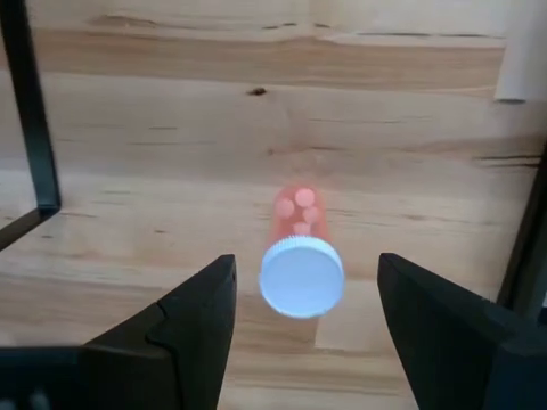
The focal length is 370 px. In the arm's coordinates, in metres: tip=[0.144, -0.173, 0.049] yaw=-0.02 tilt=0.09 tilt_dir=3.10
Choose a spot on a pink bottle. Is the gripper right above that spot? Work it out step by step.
Pink bottle: at (301, 256)
Where the gripper would land: (315, 262)
Error right in the image: about -0.005 m
Error up in the image: about 0.002 m
Image right, in the arm's axes = (cos(yaw), sin(yaw)) = (cos(-0.02), sin(-0.02)) = (1.000, -0.020)
Image up, in the arm's axes = (-sin(yaw), cos(yaw)) = (0.020, 1.000)
Move = error right * image right + error up * image up = -0.005 * (1.000, -0.020) + 0.002 * (0.020, 1.000) = (-0.005, 0.002) m
New position = tip + move = (0.144, -0.173) + (-0.005, 0.002) = (0.139, -0.171) m
Distance to move = sqrt((-0.005)^2 + 0.002^2) = 0.005 m
Lined up (within 0.02 m)? 0.005 < 0.02, so yes
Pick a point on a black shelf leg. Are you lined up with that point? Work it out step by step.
Black shelf leg: at (30, 108)
Where the gripper would land: (315, 262)
Error right in the image: about -0.126 m
Error up in the image: about 0.038 m
Image right, in the arm's axes = (cos(yaw), sin(yaw)) = (cos(-0.02), sin(-0.02)) = (1.000, -0.020)
Image up, in the arm's axes = (-sin(yaw), cos(yaw)) = (0.020, 1.000)
Move = error right * image right + error up * image up = -0.126 * (1.000, -0.020) + 0.038 * (0.020, 1.000) = (-0.125, 0.041) m
New position = tip + move = (0.144, -0.173) + (-0.125, 0.041) = (0.019, -0.132) m
Distance to move = sqrt((-0.125)^2 + 0.041^2) = 0.132 m
Lined up (within 0.02 m)? 0.132 >= 0.02, so no
